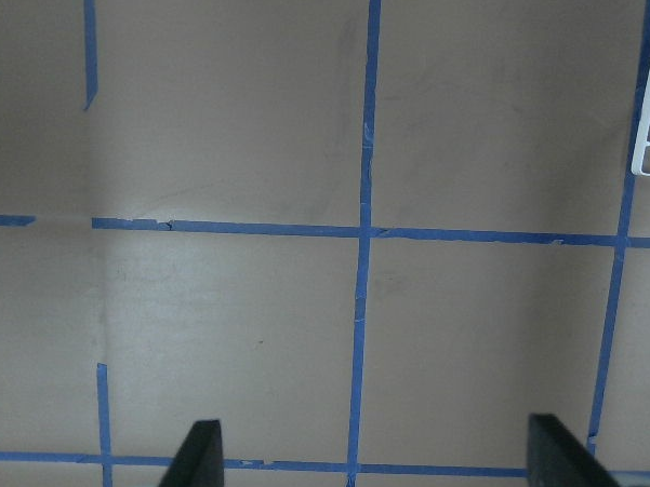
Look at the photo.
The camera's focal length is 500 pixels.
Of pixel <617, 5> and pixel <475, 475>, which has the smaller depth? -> pixel <617, 5>
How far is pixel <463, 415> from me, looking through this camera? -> 19.3 inches
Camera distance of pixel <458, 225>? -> 18.0 inches
